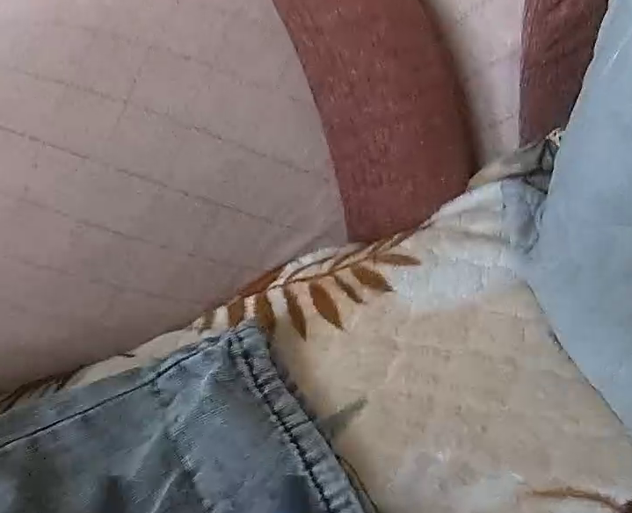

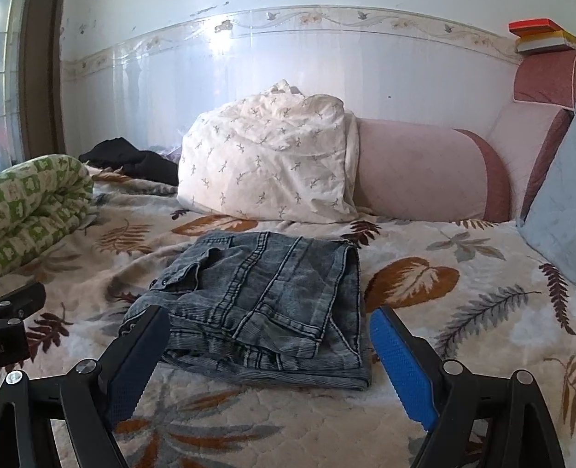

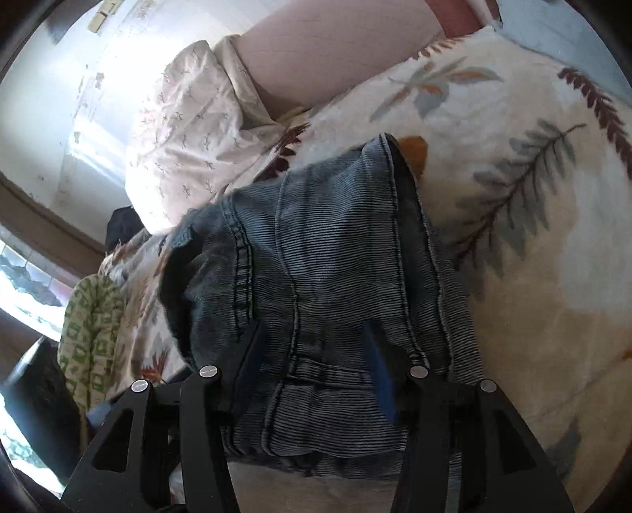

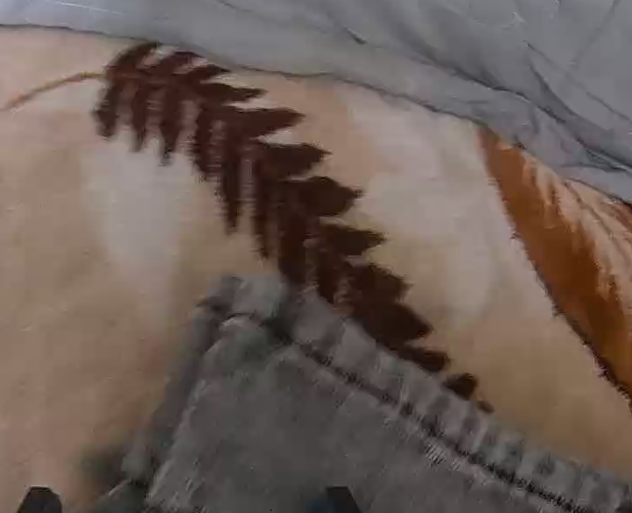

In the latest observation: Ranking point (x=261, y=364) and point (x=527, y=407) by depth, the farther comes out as point (x=527, y=407).
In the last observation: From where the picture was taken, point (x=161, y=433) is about 12.0 centimetres away.
